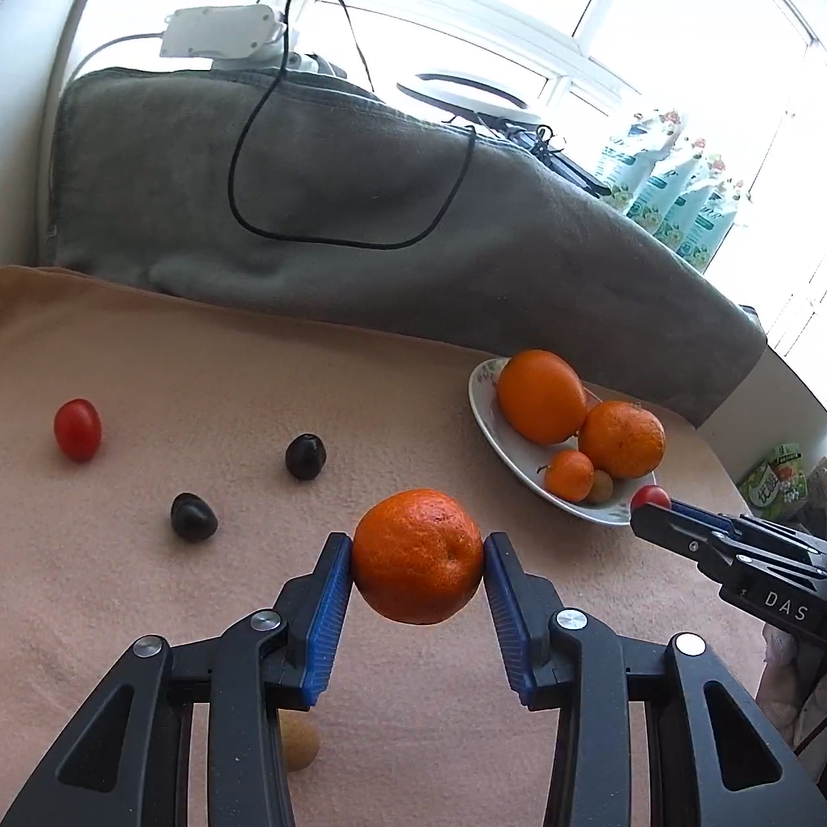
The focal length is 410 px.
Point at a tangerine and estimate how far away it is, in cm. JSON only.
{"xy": [417, 543], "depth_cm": 10.3}
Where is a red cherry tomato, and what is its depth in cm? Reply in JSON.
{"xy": [76, 424], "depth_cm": 15.4}
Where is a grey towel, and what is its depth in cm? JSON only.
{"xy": [527, 263], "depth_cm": 29.2}
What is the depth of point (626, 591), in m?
0.24
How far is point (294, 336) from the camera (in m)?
0.30
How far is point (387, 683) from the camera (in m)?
0.15
